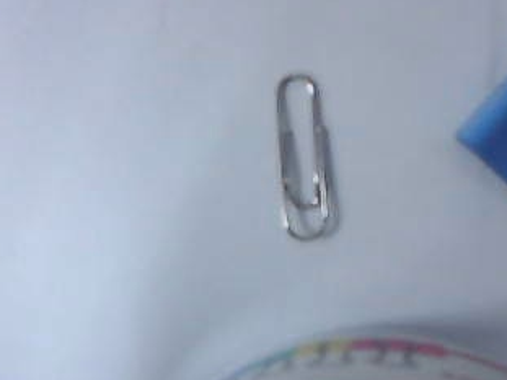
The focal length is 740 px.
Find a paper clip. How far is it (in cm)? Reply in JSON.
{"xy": [292, 204], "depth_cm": 12.8}
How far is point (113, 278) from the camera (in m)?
0.14
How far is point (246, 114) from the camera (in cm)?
12.7
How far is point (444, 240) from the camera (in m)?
0.12
